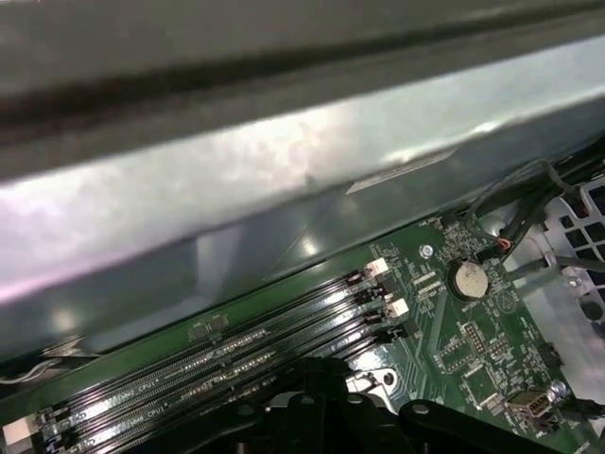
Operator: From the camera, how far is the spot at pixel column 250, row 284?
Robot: 15.8 cm
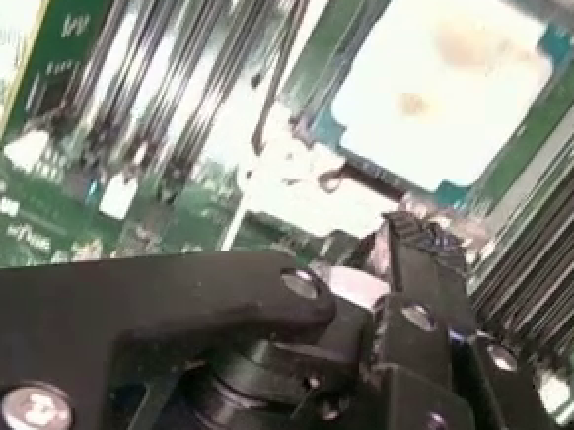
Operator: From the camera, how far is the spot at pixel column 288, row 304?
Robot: 10.7 cm
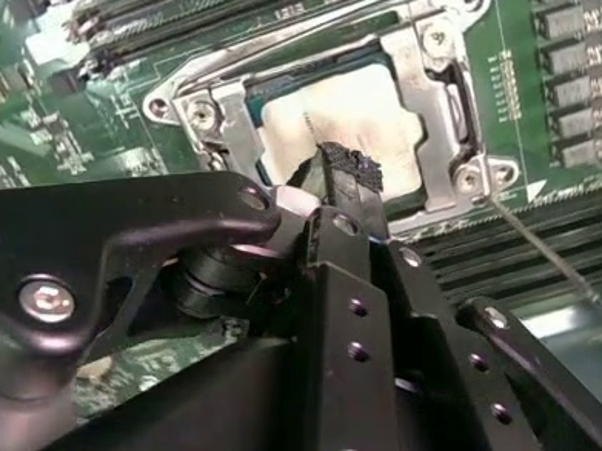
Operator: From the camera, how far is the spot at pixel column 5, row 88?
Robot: 17.6 cm
